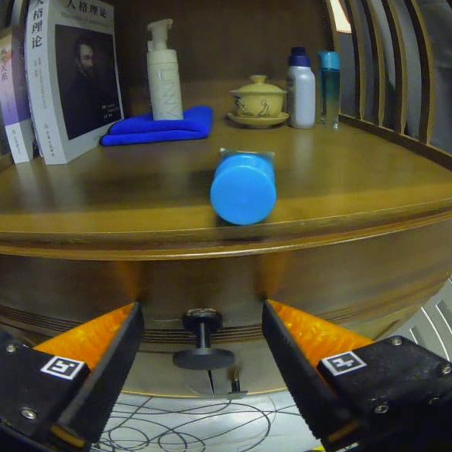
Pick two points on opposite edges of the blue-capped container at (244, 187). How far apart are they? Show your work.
Real size ≈ 2.9 cm
Opposite edges: (211, 185), (275, 191)
Size in the image = √((275 - 211)² + (191 - 185)²) = 64 px
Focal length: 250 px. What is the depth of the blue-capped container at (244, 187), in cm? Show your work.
Distance = focal length · real size / size in the image = 250 · 2.9 / 64 = 11.3 cm
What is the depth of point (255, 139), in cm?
27.2
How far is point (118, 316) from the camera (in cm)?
11.9
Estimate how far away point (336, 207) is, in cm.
12.8
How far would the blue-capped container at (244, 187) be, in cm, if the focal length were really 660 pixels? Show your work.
Distance = focal length · real size / size in the image = 660 · 2.9 / 64 = 29.9 cm
